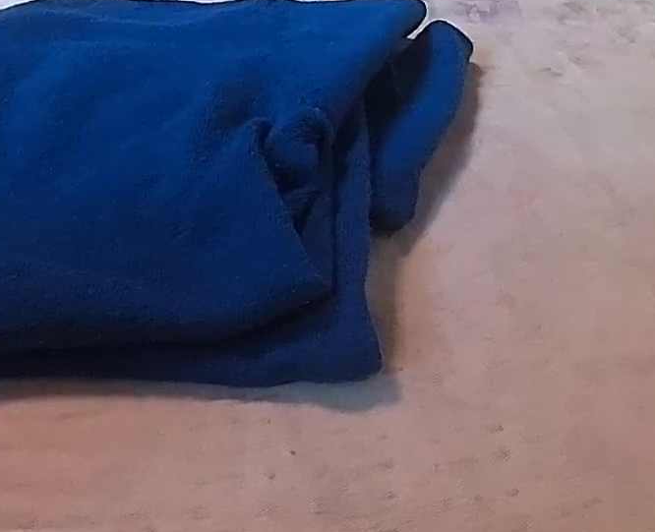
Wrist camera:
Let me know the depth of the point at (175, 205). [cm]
21.3 cm.
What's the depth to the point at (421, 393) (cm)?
20.0 cm.
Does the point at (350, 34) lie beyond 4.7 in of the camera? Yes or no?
Yes.
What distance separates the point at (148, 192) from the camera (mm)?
219 mm.
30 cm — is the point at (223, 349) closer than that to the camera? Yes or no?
Yes.
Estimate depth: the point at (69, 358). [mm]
207 mm.
